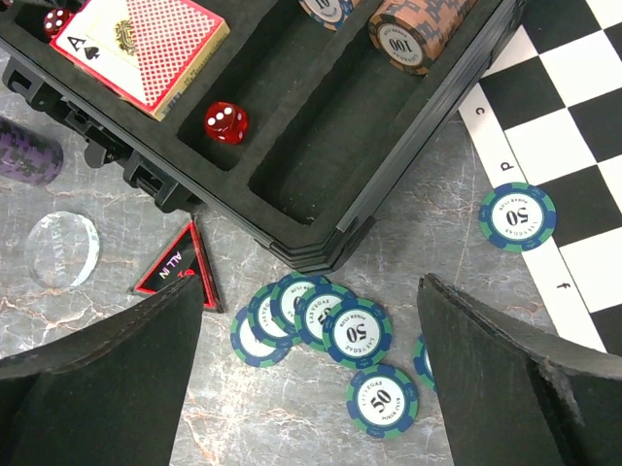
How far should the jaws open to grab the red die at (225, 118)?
Approximately 2.3 centimetres.

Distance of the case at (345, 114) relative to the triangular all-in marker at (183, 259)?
It comes to 14.0 centimetres.

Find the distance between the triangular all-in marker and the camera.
The triangular all-in marker sits about 27.6 centimetres away.

